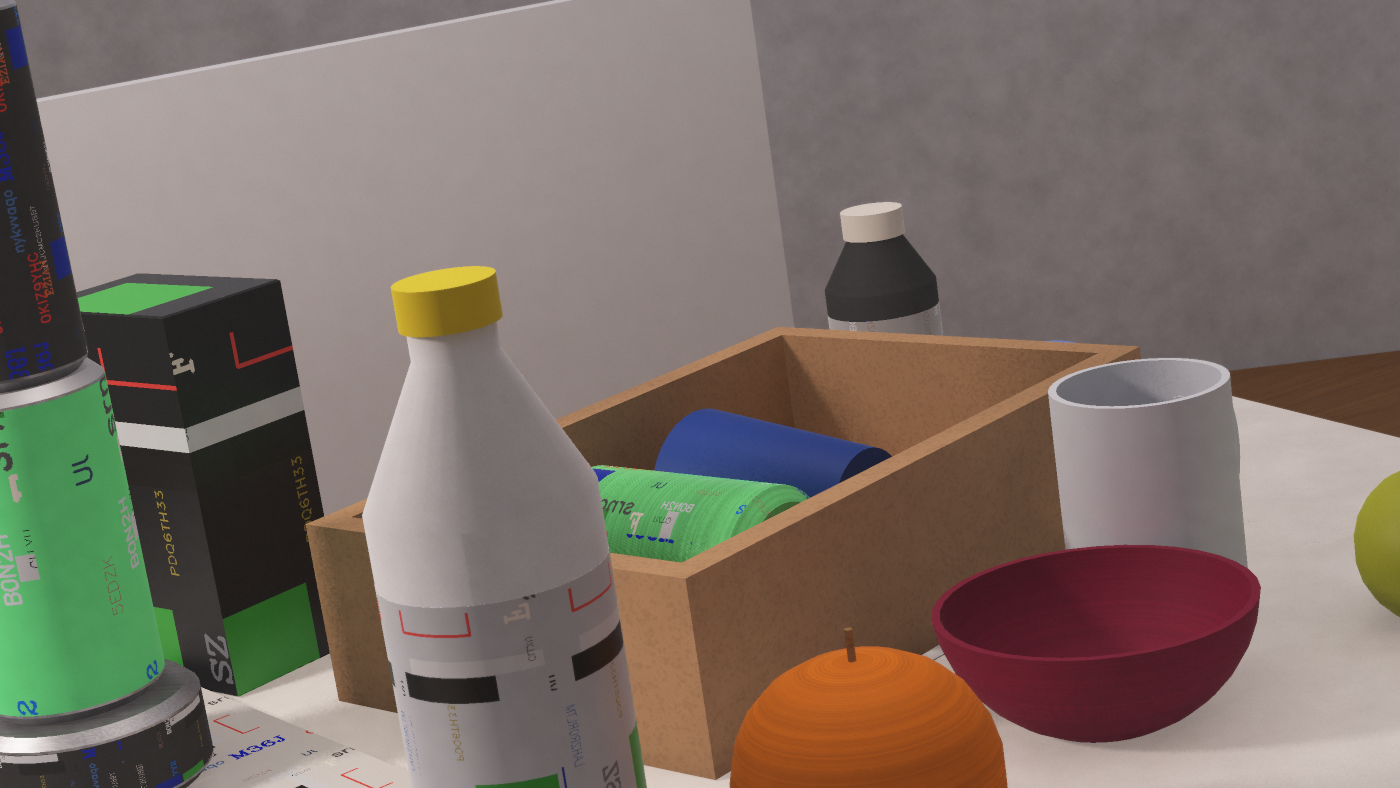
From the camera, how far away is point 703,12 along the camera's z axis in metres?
1.618

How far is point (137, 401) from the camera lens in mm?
1024

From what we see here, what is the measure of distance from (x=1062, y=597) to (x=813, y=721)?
21.9cm

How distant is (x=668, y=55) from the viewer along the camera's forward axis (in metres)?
1.612

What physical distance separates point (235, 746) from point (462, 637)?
28.1 cm

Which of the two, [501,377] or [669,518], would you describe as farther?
[669,518]

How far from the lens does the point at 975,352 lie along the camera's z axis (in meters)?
1.123

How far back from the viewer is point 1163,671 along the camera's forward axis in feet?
2.735

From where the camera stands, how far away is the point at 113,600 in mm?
905

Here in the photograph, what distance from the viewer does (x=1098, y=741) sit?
0.867m

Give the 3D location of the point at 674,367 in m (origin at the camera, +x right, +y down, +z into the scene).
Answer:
(-0.017, -0.017, 1.650)

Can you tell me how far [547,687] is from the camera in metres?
0.714

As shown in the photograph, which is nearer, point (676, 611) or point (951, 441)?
point (676, 611)

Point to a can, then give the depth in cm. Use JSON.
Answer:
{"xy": [69, 558], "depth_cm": 89.2}

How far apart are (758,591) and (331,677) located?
0.765ft

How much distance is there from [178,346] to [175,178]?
0.496 m

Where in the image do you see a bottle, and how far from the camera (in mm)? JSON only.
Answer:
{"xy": [493, 565], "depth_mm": 703}

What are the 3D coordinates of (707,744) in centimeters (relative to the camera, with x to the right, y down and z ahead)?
(0.3, 12.2, 88.4)

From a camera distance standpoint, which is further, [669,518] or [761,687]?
[669,518]
